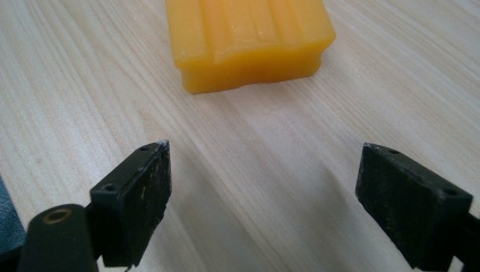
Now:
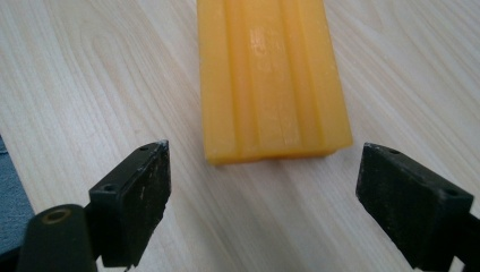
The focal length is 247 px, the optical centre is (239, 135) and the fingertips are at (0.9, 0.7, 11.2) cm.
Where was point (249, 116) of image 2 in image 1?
[219, 18]
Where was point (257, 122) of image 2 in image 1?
[228, 22]
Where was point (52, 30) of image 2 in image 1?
out of view
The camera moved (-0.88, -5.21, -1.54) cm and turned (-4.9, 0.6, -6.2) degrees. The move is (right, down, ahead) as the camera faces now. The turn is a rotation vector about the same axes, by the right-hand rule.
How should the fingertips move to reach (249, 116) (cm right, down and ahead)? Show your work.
Same point in image 1: (219, 18)
Lens distortion: small
Without the rotation = (219, 18) rotated by (4.9, -0.6, 6.2) degrees = (230, -11)
Parallax in y = -11 - 116 = -127 px
Pixels from centre = -11 - 135 = -146 px
Depth = (focal length × move down - pixels from centre × move ahead) / parallax = (247 × (-5.21) - (-146) × (-1.54)) / (-127) = (-1286.87 - 224.84) / (-127) = -1511.71 / (-127) = 11.9 cm
Right of the camera = (x - centre x) × depth / focal length = (249 - 239) × 11.9 / 247 = 0.5 cm
Down from the camera = (y - centre y) × depth / focal length = (116 - 135) × 11.9 / 247 = -0.9 cm
From the fingertips = (right, down, depth) - fingertips = (0.5, -0.9, 11.9) - (0.9, 0.7, 11.2) = (-0.4, -1.6, 0.7) cm
Between the fingers? maybe
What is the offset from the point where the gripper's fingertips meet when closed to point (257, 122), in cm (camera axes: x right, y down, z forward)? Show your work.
Same point in image 1: (228, 22)
Lens distortion: small
Without the rotation = (228, 22) rotated by (4.9, -0.6, 6.2) degrees = (239, -5)
Parallax in y = -5 - 122 = -127 px
Pixels from centre = -5 - 135 = -140 px
Depth = (focal length × move down - pixels from centre × move ahead) / parallax = (247 × (-5.21) - (-140) × (-1.54)) / (-127) = (-1286.87 - 215.6) / (-127) = -1502.47 / (-127) = 11.8 cm
Right of the camera = (x - centre x) × depth / focal length = (257 - 239) × 11.8 / 247 = 0.9 cm
Down from the camera = (y - centre y) × depth / focal length = (122 - 135) × 11.8 / 247 = -0.6 cm
From the fingertips = (right, down, depth) - fingertips = (0.9, -0.6, 11.8) - (0.9, 0.7, 11.2) = (0.0, -1.3, 0.6) cm
Between the fingers? maybe
